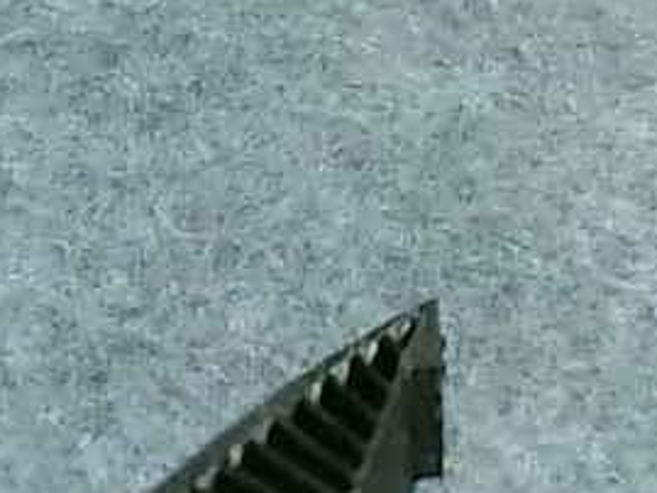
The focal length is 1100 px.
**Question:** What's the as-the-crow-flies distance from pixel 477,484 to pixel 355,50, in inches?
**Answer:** 3.8 in

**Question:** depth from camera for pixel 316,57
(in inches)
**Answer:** 9.4 in

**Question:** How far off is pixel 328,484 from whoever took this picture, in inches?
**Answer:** 4.2 in

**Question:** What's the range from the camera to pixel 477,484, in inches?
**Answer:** 7.6 in

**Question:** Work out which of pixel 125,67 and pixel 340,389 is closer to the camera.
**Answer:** pixel 340,389

